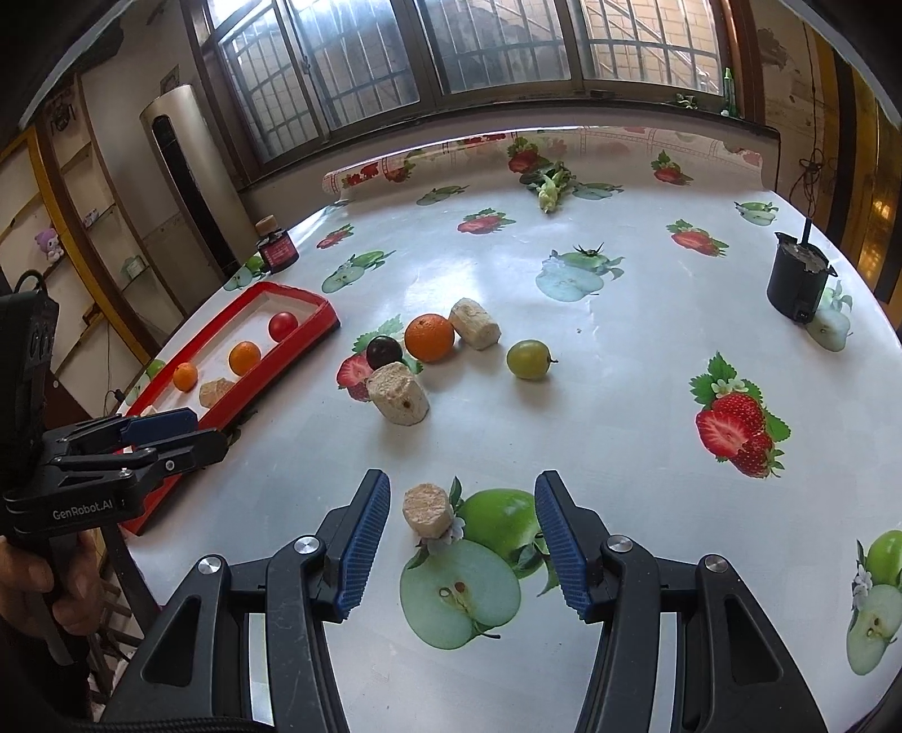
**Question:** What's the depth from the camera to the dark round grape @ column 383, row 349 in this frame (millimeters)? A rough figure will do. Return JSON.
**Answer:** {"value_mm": 249}

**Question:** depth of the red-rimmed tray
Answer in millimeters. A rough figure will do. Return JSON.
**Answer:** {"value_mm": 404}

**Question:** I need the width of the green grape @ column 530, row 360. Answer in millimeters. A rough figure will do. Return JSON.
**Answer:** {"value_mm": 27}

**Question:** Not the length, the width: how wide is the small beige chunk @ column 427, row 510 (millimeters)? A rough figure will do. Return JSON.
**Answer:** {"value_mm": 23}

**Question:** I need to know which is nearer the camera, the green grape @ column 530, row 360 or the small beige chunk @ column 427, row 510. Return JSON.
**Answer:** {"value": "small beige chunk"}

